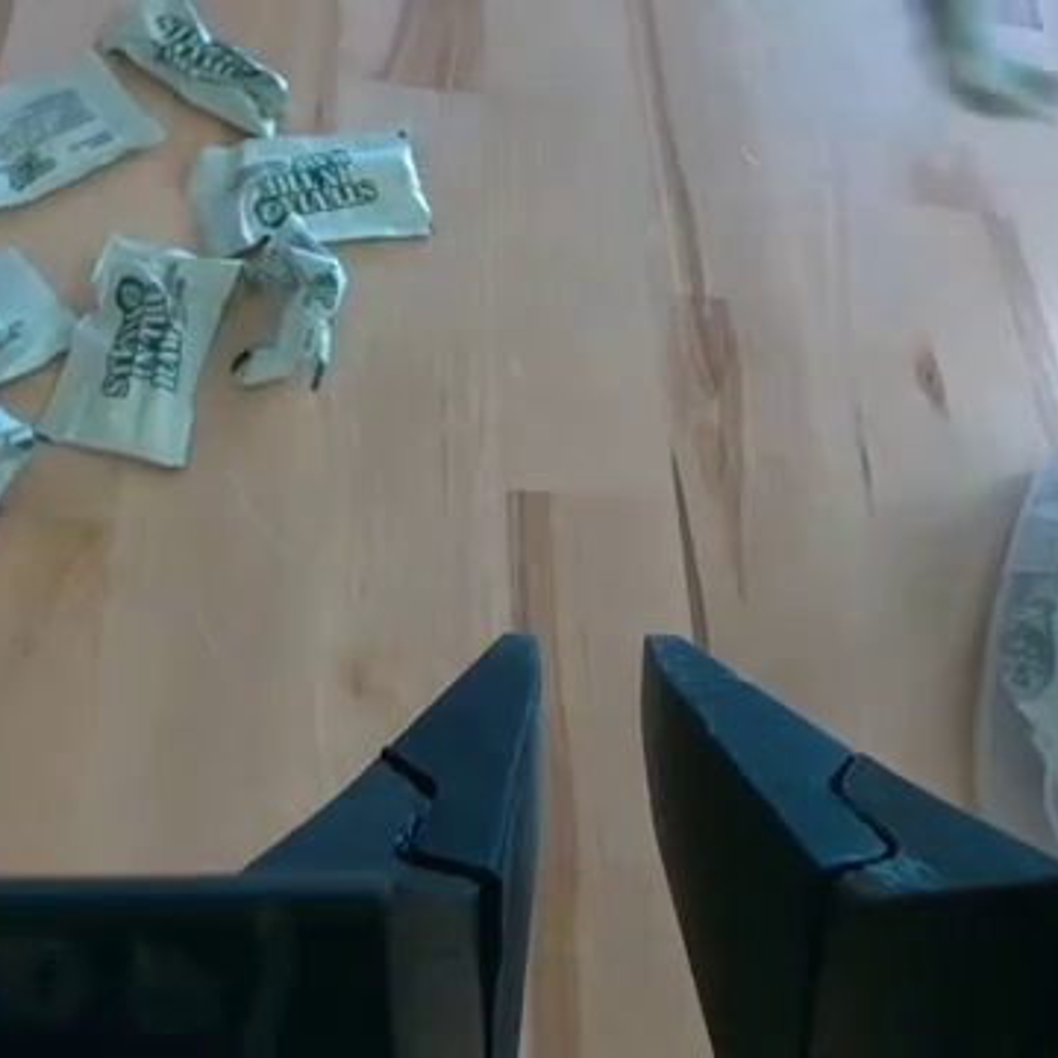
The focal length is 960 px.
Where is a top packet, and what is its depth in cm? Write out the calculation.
Pixel: (339, 180)
Endpoints: (195, 201), (418, 180)
Size in the image = sqrt((418 - 195)**2 + (201 - 180)**2) = 224 px
True size ~ 5.8 cm
Distance = focal length * true size / size in the image = 960 * 5.8 / 224 = 24.9 cm
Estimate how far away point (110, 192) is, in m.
0.24
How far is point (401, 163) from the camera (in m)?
0.26
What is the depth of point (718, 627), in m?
0.23
